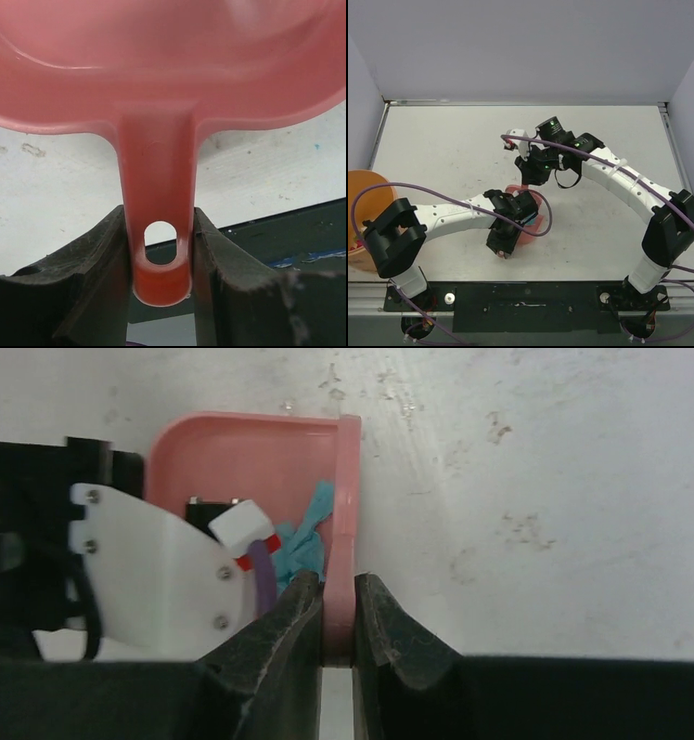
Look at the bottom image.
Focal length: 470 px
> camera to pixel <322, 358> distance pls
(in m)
Pixel <322, 358> sits about 0.299 metres away.
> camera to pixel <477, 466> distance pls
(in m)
Pixel <477, 466> sits about 0.304 metres away.
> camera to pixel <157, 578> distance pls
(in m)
Pixel <157, 578> sits about 0.176 metres away.
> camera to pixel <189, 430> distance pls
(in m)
Pixel <189, 430> sits about 0.307 metres away.
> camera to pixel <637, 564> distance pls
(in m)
Pixel <637, 564> sits about 0.308 metres away.
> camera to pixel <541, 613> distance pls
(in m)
Pixel <541, 613> sits about 0.317 metres away.
